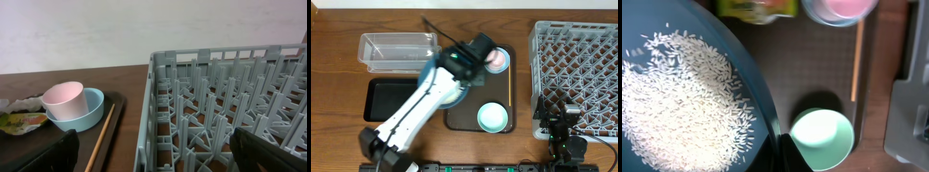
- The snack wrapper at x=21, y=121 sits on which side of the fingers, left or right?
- Hmm, left.
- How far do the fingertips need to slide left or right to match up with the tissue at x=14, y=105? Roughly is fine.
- It's 0.34 metres to the left.
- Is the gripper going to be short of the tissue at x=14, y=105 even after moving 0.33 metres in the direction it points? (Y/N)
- N.
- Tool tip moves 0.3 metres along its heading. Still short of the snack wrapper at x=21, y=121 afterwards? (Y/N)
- N.
